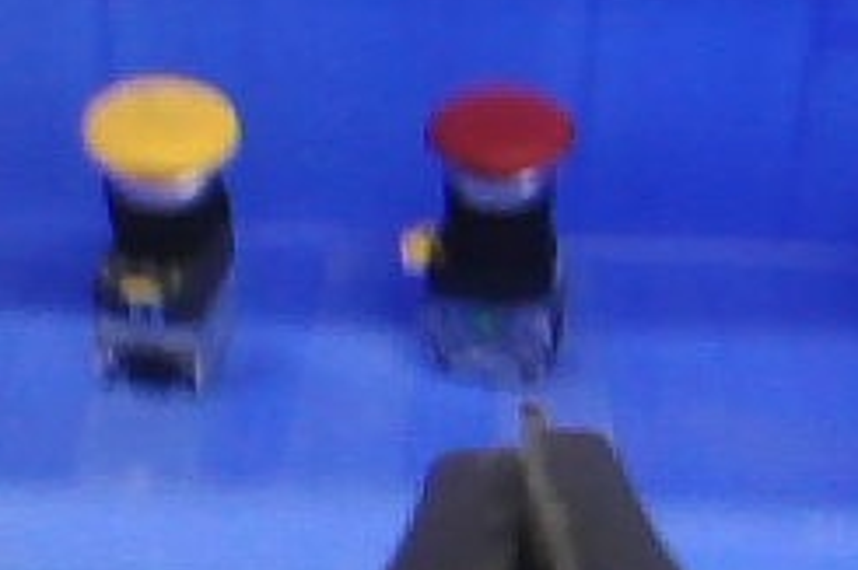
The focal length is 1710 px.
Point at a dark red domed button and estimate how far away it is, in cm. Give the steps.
Location: (488, 131)
Edges: (429, 131), (572, 131)
Apparent span = 572 − 429 = 143 px
Actual span ≈ 3.6 cm
Distance from the camera = focal length × actual span ÷ apparent span = 1710 × 3.6 ÷ 143 = 43.0 cm
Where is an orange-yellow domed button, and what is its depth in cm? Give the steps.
Location: (155, 131)
Edges: (85, 145), (236, 115)
Apparent span = √((236 − 85)² + (145 − 115)²) = 154 px
Actual span ≈ 3.6 cm
Distance from the camera = focal length × actual span ÷ apparent span = 1710 × 3.6 ÷ 154 = 40.0 cm
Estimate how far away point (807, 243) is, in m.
0.50
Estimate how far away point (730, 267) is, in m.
0.50
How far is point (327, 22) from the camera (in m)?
0.47
